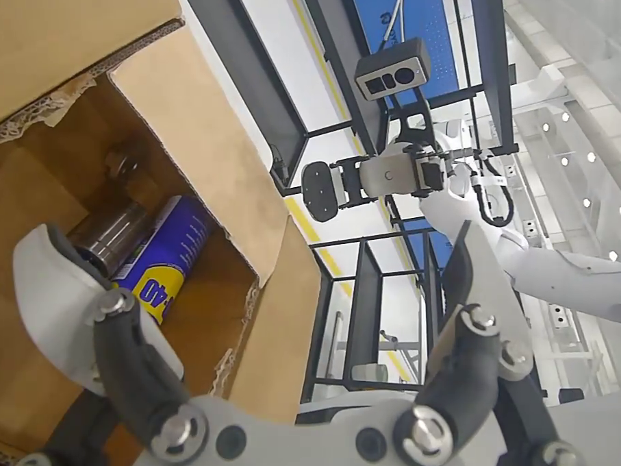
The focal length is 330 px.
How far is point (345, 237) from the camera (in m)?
2.635
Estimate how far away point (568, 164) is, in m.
5.319
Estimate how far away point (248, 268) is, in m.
0.315
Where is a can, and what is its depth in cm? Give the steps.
Position in the image: (155, 272)
Endpoints: (145, 239), (190, 271)
Size in the image = √((190 − 145)² + (271 − 239)²) = 55 px
True size ≈ 5.5 cm
Depth = focal length × true size ÷ size in the image = 330 × 5.5 ÷ 55 = 33.0 cm
